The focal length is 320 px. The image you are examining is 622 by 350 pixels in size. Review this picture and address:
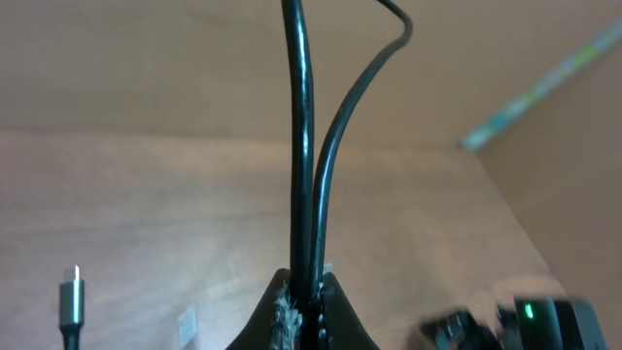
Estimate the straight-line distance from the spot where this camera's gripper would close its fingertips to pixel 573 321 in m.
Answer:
0.369

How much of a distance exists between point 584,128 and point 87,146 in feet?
3.199

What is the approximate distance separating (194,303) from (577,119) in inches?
34.41

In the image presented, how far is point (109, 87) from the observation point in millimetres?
446

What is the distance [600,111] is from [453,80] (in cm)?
33.3

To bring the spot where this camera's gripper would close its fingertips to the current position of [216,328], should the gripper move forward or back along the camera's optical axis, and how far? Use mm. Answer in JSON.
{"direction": "forward", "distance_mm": 299}

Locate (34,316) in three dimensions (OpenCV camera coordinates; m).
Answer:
(-0.293, 0.148, 0.329)

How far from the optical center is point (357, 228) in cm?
57.2

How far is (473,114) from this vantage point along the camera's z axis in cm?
81.3

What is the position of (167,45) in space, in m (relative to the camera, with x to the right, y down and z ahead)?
(-0.195, -0.176, 0.421)

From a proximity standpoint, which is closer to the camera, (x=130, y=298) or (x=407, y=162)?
(x=130, y=298)

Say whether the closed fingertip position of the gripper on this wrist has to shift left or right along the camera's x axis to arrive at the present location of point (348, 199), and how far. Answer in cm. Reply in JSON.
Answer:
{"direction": "right", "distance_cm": 6.9}

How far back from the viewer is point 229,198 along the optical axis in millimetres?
497

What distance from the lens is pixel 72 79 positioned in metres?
0.420

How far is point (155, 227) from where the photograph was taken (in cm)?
42.7

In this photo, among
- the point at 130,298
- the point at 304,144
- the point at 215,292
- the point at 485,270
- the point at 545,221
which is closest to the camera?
the point at 304,144

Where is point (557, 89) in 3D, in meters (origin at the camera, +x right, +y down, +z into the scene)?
(0.589, -0.207, 0.751)

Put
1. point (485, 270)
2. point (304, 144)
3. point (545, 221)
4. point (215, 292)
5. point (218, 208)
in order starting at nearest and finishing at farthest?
point (304, 144)
point (215, 292)
point (218, 208)
point (485, 270)
point (545, 221)

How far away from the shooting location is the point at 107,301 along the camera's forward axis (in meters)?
0.362

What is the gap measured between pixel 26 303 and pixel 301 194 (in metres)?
0.412

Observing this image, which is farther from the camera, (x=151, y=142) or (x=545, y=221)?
(x=545, y=221)

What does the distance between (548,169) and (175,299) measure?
86.6 centimetres

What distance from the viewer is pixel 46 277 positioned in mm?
350

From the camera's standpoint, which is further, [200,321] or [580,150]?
[580,150]

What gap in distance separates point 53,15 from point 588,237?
1.038 metres

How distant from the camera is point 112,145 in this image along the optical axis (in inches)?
18.21

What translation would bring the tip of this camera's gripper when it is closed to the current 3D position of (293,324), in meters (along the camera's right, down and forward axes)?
(-0.004, 0.003, -0.017)
